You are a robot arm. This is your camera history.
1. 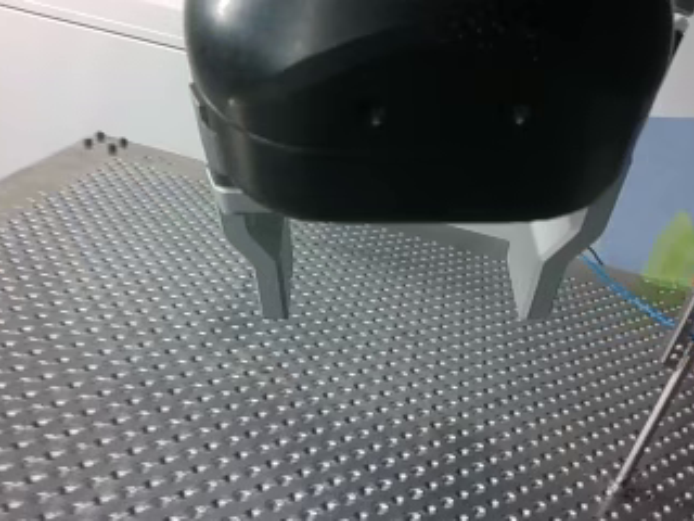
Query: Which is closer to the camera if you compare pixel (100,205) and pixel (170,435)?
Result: Pixel (170,435)
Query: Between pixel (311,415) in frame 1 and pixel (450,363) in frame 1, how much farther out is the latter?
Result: ~91 mm
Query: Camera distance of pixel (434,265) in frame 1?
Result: ~704 mm
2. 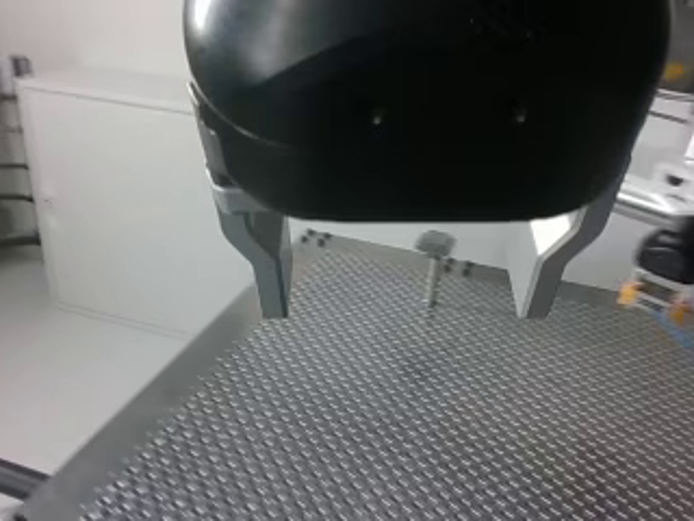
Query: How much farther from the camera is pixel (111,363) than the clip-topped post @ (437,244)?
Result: ~1048 mm
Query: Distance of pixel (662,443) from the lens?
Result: ~696 mm
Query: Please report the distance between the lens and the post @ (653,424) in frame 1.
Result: ~420 mm
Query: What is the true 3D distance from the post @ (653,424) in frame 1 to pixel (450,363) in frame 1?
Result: ~167 mm
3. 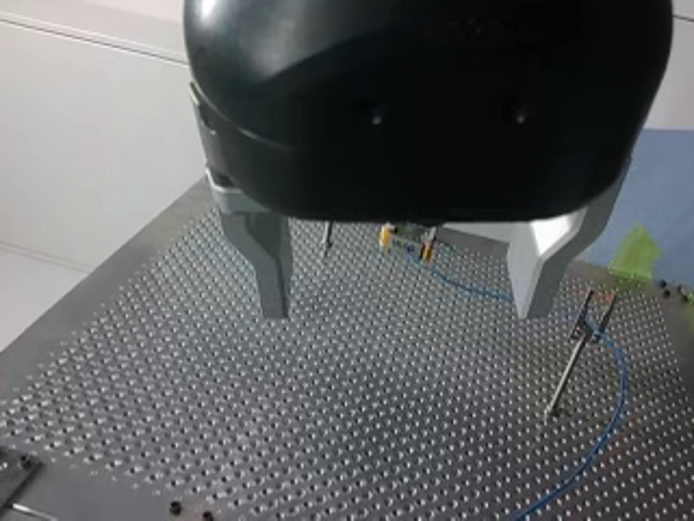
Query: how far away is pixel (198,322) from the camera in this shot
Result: ~796 mm
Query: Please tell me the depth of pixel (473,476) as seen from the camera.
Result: ~654 mm
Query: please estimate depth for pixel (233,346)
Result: ~767 mm
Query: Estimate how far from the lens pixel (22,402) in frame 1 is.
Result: ~409 mm
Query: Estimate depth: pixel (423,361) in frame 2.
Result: ~802 mm
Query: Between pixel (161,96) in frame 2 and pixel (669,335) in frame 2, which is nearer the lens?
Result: Pixel (669,335) in frame 2
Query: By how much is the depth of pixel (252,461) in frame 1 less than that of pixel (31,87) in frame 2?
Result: 1379 mm
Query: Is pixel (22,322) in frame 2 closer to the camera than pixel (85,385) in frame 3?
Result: Nope
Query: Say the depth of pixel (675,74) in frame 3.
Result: ~1482 mm
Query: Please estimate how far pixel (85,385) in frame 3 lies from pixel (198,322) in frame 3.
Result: ~157 mm
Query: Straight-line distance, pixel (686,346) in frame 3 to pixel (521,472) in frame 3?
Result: ~399 mm
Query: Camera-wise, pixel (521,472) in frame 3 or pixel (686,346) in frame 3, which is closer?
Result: Pixel (521,472) in frame 3
